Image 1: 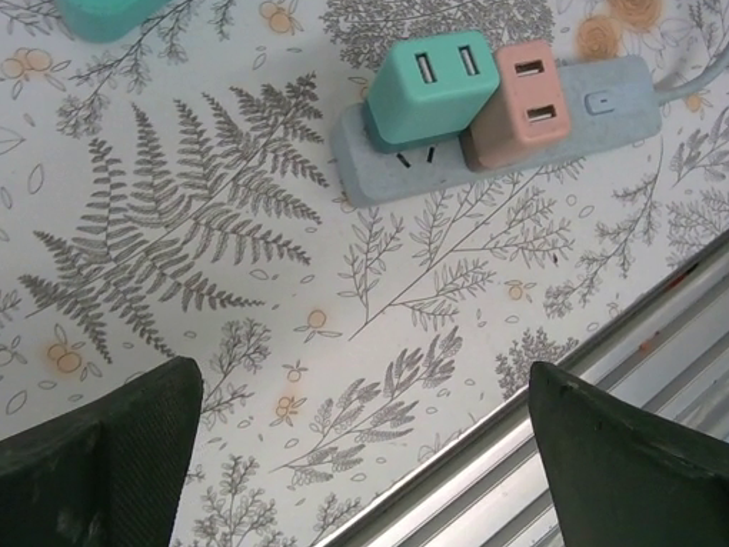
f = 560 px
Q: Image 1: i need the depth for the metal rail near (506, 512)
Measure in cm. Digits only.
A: 28.4
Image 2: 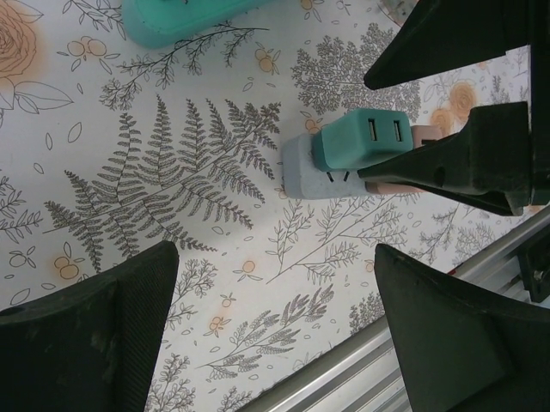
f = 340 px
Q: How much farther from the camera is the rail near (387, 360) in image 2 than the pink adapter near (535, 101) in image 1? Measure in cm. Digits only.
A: 6.9
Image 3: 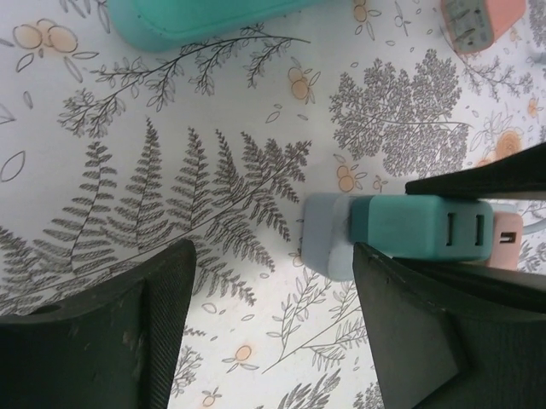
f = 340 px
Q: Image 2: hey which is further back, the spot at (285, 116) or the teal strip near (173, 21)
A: spot at (285, 116)
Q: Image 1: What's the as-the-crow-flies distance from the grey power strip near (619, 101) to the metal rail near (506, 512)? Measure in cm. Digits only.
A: 22.0
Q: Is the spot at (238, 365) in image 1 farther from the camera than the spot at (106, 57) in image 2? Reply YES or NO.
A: YES
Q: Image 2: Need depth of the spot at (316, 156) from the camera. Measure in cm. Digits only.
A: 21.7
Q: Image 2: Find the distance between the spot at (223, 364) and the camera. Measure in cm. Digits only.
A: 22.3
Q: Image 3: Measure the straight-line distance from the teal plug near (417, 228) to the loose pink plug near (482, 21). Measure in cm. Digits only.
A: 16.6
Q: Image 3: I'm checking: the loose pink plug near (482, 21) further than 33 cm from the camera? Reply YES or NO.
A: NO
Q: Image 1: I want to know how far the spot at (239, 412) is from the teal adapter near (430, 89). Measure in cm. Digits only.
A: 15.7
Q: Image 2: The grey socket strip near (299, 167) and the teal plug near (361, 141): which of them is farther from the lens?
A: grey socket strip
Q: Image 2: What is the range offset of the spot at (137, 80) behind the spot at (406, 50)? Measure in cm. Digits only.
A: 3.5
